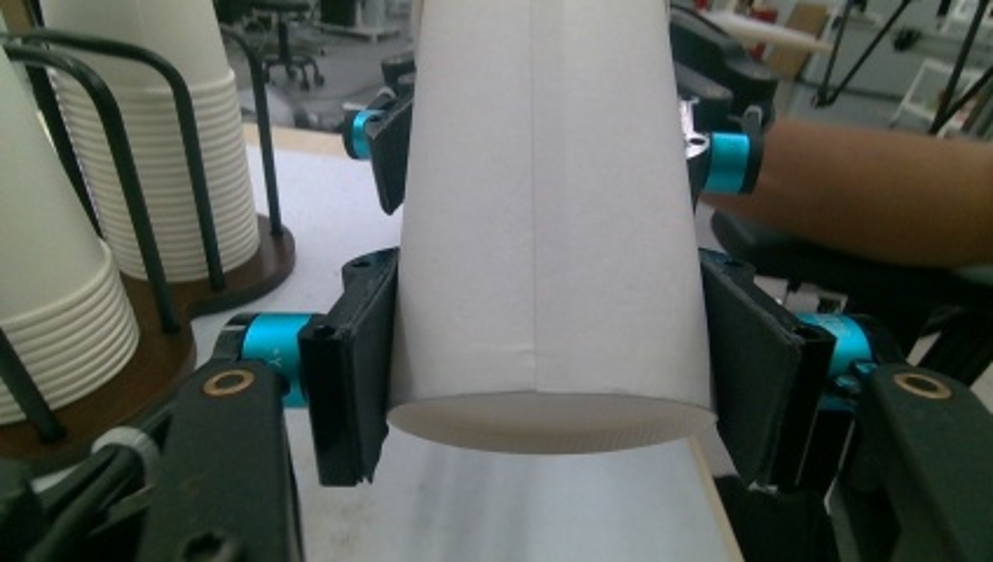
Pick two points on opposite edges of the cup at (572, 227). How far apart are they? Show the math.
Actual size ≈ 5.1 cm
Opposite edges: (403, 227), (692, 227)
Size in pixels = 692 − 403 = 289 px
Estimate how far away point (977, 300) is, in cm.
34.4
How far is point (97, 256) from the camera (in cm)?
19.9
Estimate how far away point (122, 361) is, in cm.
21.6
